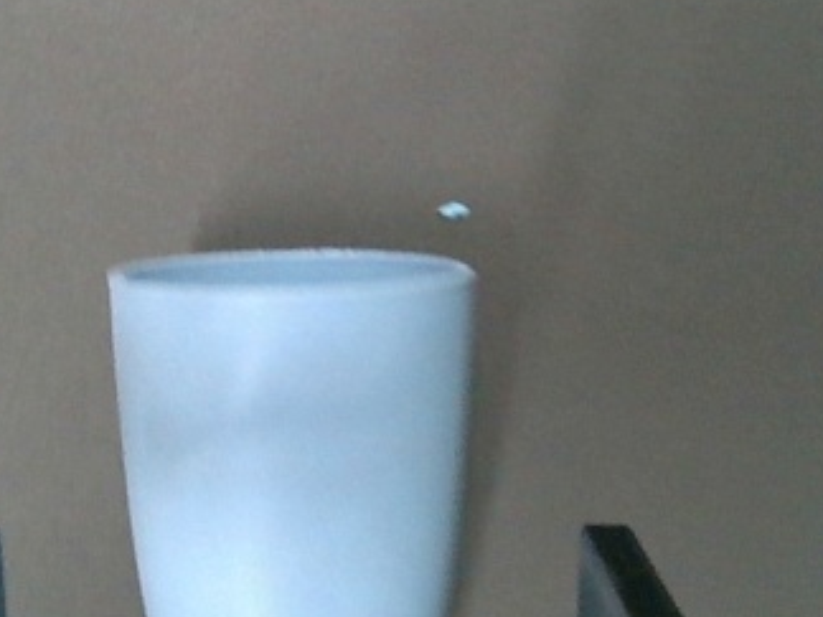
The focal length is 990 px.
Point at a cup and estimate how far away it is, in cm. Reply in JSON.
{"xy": [293, 382], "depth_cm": 20.8}
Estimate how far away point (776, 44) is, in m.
0.281
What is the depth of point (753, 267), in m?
0.276
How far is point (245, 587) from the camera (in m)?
0.218
